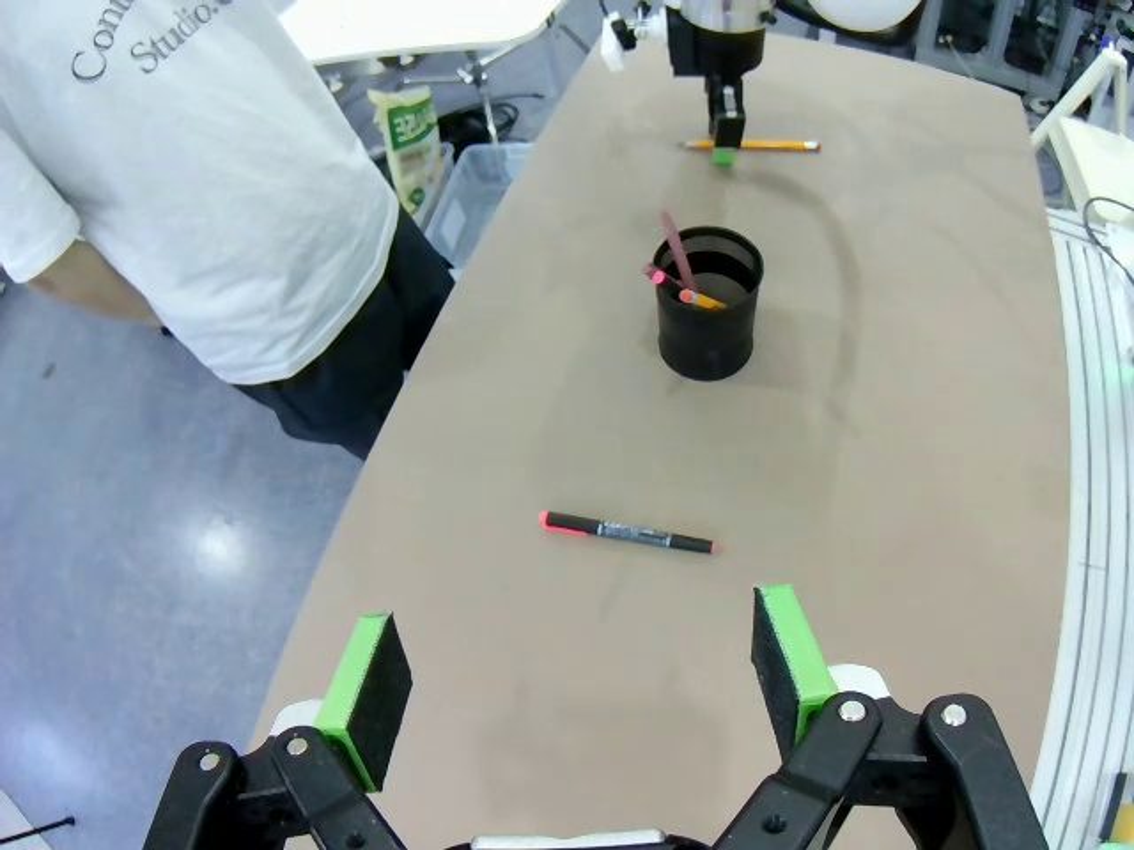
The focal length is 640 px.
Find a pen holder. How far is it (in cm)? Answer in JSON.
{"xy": [706, 344], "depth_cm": 48.6}
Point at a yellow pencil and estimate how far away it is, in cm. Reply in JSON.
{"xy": [695, 142], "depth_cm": 65.7}
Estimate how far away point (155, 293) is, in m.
0.609
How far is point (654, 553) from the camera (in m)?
0.475
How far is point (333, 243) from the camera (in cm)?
71.6
